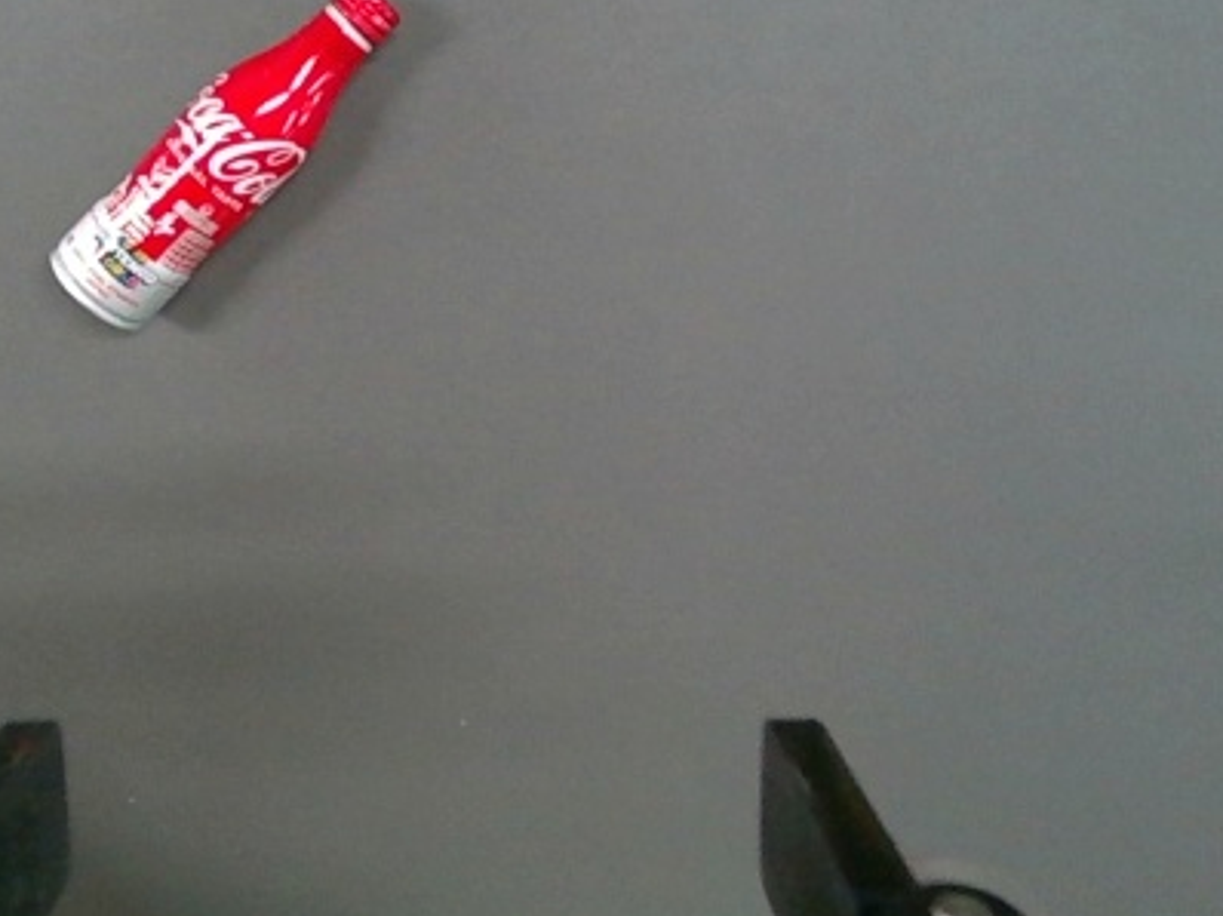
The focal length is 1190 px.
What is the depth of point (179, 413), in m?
0.576
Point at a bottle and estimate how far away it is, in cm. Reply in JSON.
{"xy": [238, 142], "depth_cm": 50.2}
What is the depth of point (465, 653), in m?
0.595
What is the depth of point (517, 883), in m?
0.616
